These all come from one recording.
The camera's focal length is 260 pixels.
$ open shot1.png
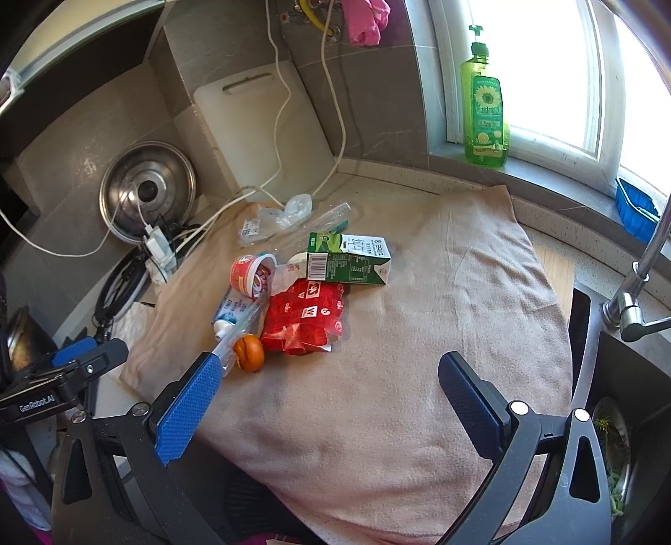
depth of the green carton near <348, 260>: 32.0 cm
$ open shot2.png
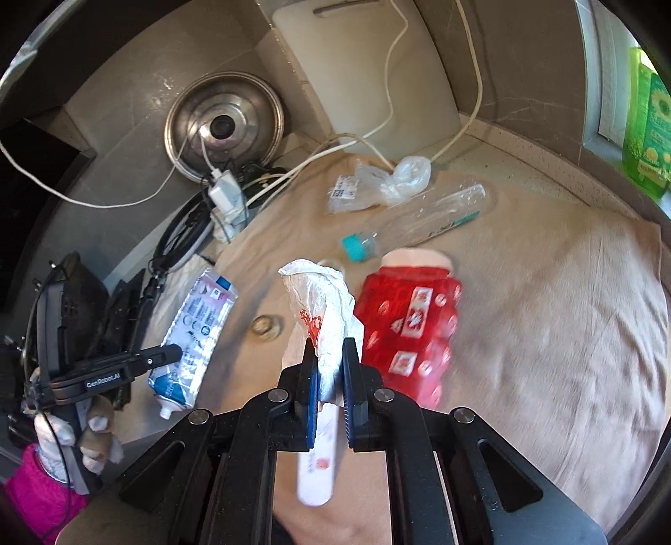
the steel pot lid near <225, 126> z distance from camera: 48.4 cm
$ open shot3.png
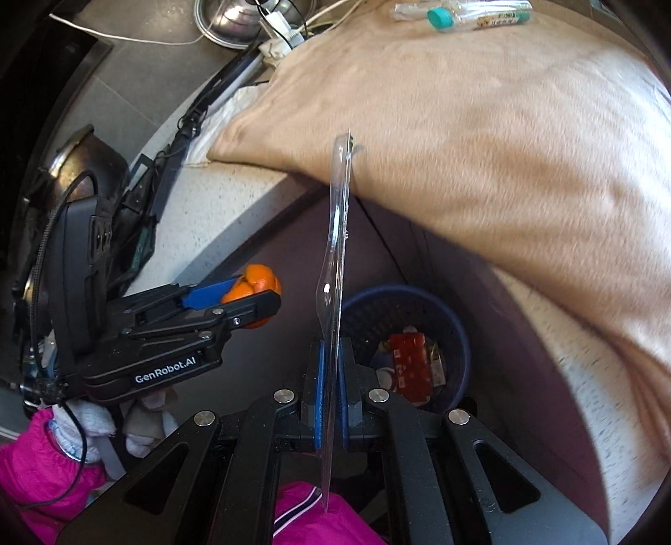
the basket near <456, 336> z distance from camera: 33.8 cm
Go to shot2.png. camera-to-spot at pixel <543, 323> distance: 17.8 cm
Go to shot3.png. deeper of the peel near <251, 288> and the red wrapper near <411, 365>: the red wrapper
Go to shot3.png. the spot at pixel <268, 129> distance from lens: 21.5 cm
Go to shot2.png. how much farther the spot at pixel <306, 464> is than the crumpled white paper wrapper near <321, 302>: 6.0 cm
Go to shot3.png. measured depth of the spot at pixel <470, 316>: 34.1 cm
